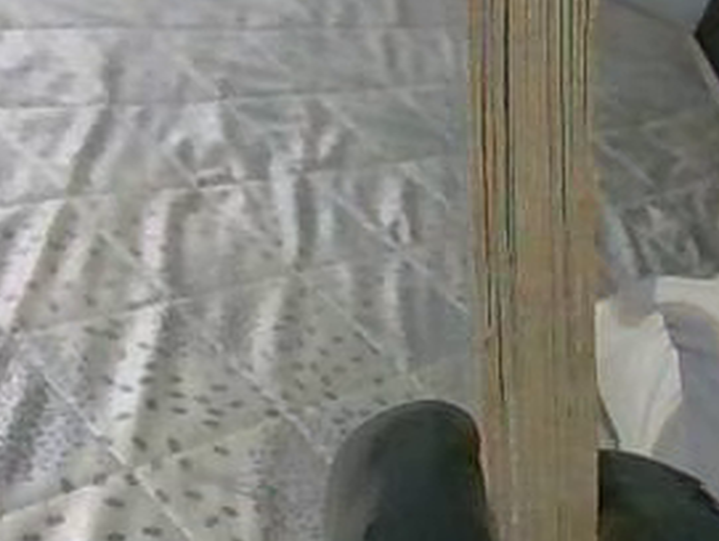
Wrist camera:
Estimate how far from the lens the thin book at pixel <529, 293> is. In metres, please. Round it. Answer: 0.08 metres.
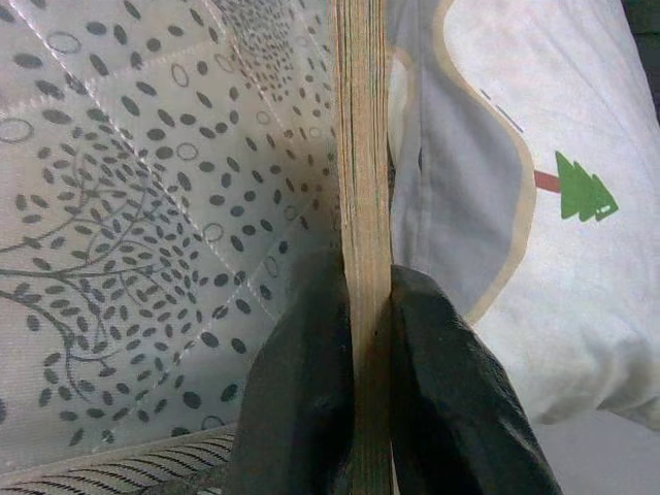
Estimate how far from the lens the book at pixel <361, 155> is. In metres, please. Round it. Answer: 0.08 metres.
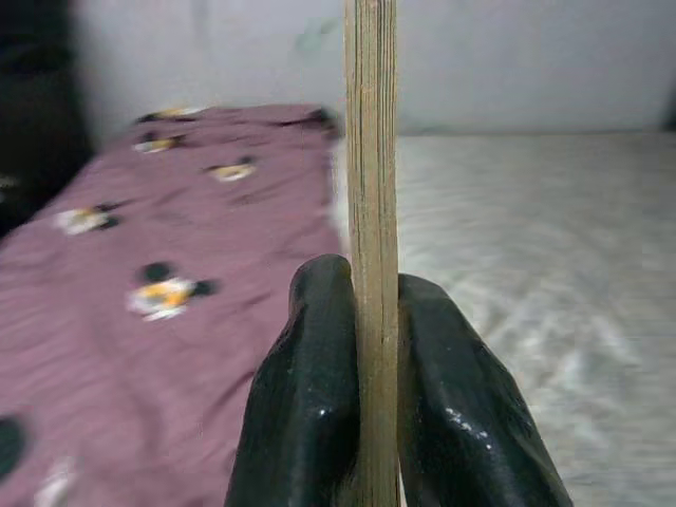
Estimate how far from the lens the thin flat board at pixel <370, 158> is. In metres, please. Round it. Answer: 0.08 metres.
